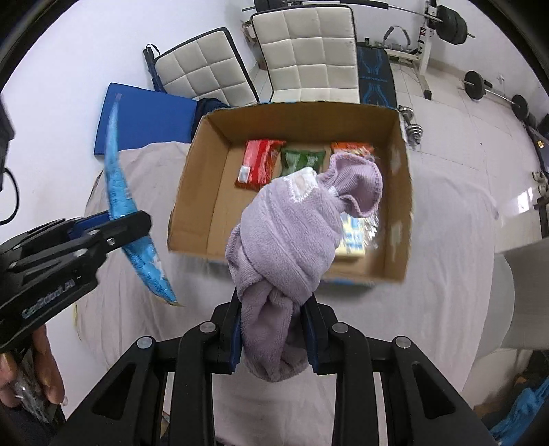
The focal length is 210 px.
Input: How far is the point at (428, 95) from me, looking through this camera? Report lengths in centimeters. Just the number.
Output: 101.8
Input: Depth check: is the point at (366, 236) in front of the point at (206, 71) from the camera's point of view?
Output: yep
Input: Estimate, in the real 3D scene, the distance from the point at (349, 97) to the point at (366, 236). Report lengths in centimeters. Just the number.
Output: 72.5
